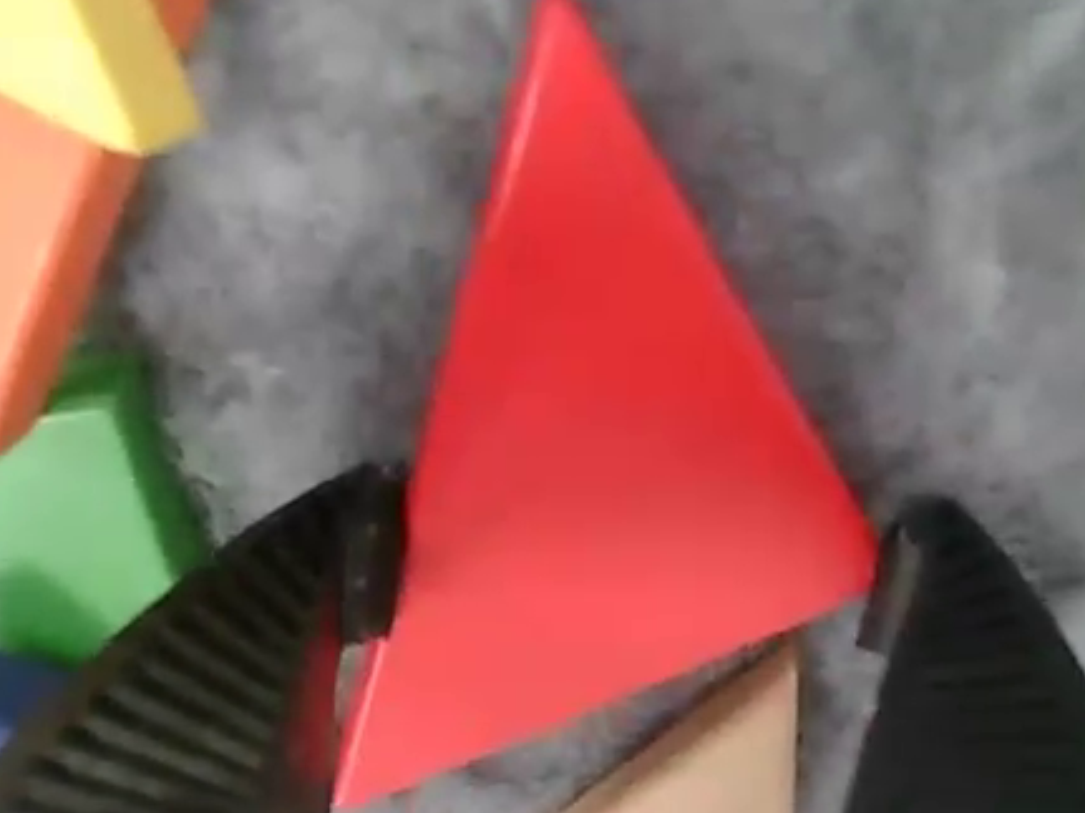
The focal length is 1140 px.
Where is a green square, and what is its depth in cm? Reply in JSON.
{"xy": [28, 557], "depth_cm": 11.1}
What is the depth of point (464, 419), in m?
0.103
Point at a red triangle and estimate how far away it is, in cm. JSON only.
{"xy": [633, 509], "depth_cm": 10.8}
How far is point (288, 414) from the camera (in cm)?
11.3
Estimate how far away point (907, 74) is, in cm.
9.3
